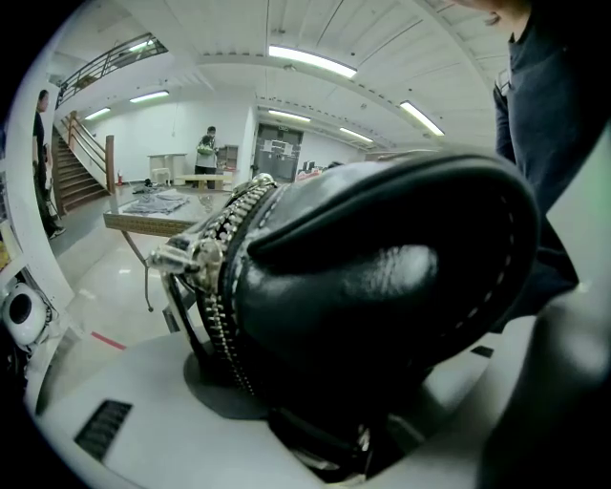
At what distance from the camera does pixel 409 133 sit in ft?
9.877

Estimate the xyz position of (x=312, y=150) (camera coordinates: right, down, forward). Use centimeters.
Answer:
(21.5, -386.1, 534.2)

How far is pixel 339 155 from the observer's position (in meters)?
5.516

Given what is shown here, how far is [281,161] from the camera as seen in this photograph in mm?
5513

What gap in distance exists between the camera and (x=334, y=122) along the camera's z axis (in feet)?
12.575

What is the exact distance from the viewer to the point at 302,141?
515.6cm

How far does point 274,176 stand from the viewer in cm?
568.3

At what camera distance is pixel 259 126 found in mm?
4729

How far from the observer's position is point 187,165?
8.532 feet

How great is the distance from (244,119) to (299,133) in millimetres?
3003

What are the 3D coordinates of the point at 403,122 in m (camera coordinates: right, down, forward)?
(2.479, -3.137, 2.648)

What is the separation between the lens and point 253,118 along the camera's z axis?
3534 millimetres

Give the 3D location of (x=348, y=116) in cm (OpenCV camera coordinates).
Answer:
(125.8, -385.3, 344.6)

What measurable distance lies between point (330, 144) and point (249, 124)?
342.1 cm
